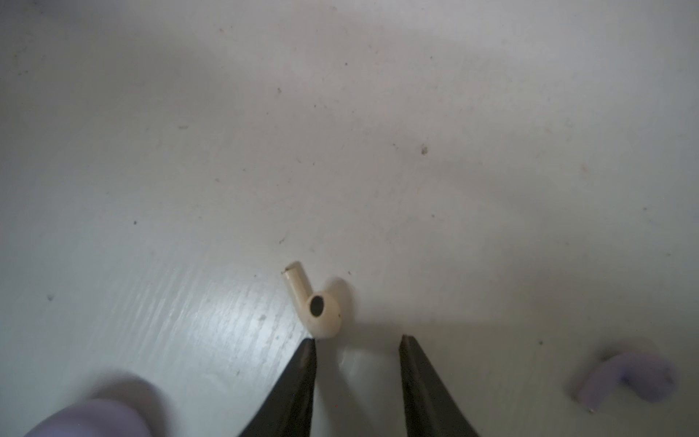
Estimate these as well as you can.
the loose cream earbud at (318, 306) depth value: 10.1 centimetres
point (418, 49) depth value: 11.9 centimetres
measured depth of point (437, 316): 10.1 centimetres
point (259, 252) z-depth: 10.6 centimetres
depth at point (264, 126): 11.5 centimetres
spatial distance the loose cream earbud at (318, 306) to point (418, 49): 12.1 centimetres
